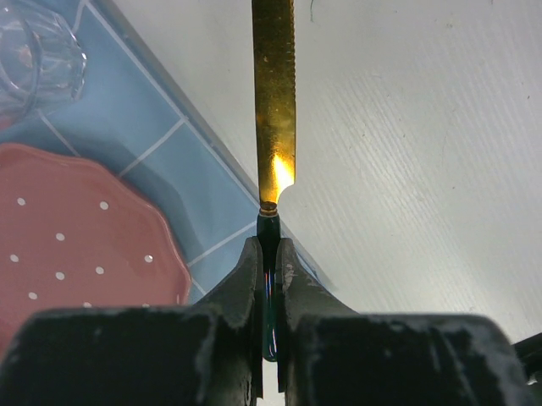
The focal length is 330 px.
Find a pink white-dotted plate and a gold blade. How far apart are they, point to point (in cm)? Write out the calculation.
Pink white-dotted plate: pixel (85, 243), depth ≈ 23.6 cm
Gold blade: pixel (272, 14), depth ≈ 11.6 cm
Difference in the image plane ≈ 16.6 cm
Depth difference = 23.6 - 11.6 = 12.0 cm
Straight-line distance = √(difference in the image plane² + depth difference²) = √(16.6² + 12.0²) = 20.5 cm
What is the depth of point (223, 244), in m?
0.243
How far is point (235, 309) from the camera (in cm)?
7.5
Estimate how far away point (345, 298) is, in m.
0.261
